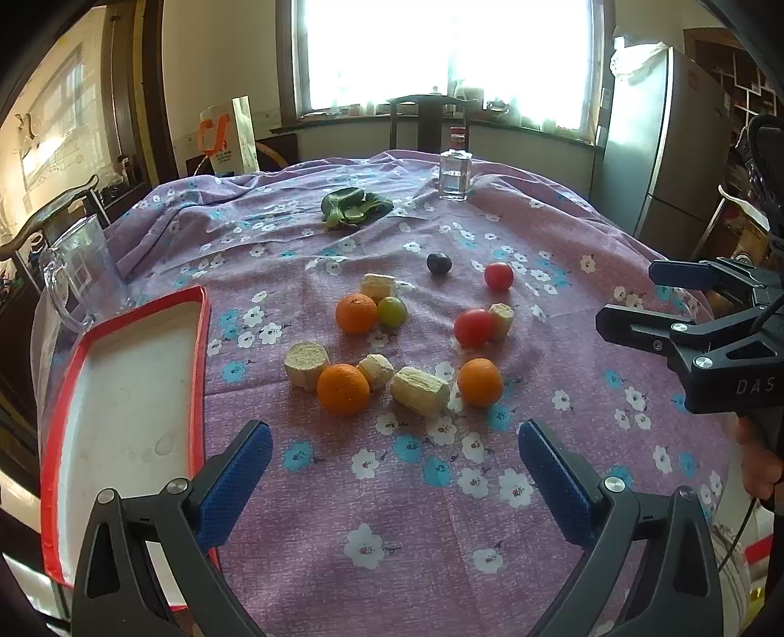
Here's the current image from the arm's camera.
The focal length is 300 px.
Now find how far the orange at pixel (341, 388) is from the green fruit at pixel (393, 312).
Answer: 0.093 m.
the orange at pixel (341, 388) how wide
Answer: 0.035 m.
